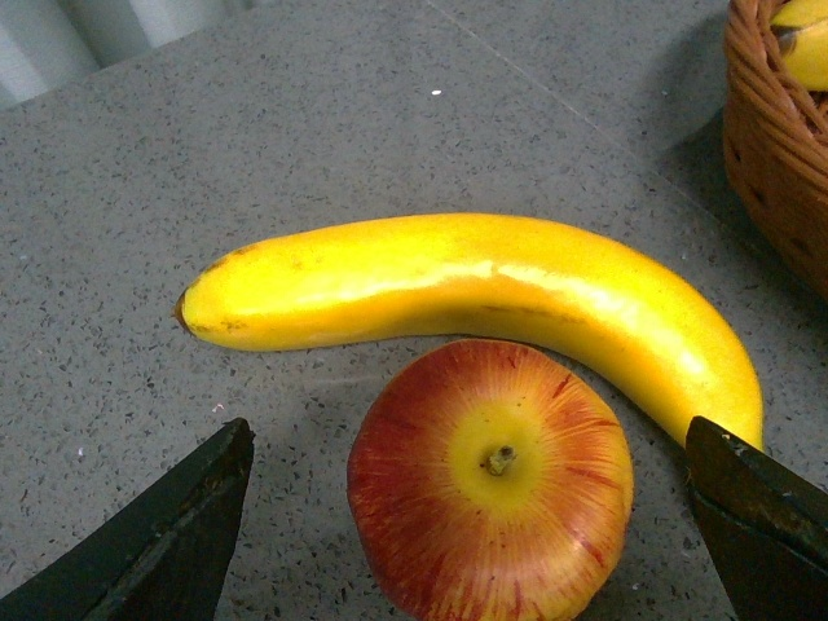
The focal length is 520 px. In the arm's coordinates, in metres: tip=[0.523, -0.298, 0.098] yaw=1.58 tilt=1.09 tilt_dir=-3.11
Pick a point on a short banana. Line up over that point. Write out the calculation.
Short banana: pixel (478, 291)
Where the gripper would land: (456, 441)
Gap right in the picture ≈ 0.010 m
Gap up in the picture ≈ 0.058 m
Picture right, in the arm's axes = (cos(yaw), sin(yaw)) = (cos(1.58), sin(1.58)) = (-0.009, 1.000)
Picture up, in the arm's axes = (-sin(yaw), cos(yaw)) = (-1.000, -0.009)
Move = gap right · picture right + gap up · picture up = 0.010 · (-0.009, 1.000) + 0.058 · (-1.000, -0.009) = (-0.058, 0.009) m
Target = tip + move = (0.523, -0.298) + (-0.058, 0.009) = (0.465, -0.289) m
Length of the move = √((-0.058)² + 0.009²) = 0.059 m
Lined up already (within 0.02 m)? 0.059 ≥ 0.02, so no
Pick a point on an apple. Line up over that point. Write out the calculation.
Apple: pixel (490, 478)
Where the gripper would land: (456, 441)
Gap right in the picture ≈ 0.006 m
Gap up in the picture ≈ -0.007 m
Picture right, in the arm's axes = (cos(yaw), sin(yaw)) = (cos(1.58), sin(1.58)) = (-0.009, 1.000)
Picture up, in the arm's axes = (-sin(yaw), cos(yaw)) = (-1.000, -0.009)
Move = gap right · picture right + gap up · picture up = 0.006 · (-0.009, 1.000) + (-0.007) · (-1.000, -0.009) = (0.007, 0.006) m
Target = tip + move = (0.523, -0.298) + (0.007, 0.006) = (0.530, -0.292) m
Length of the move = √(0.007² + 0.006²) = 0.009 m
Lined up already (within 0.02 m)? 0.009 < 0.02, so yes
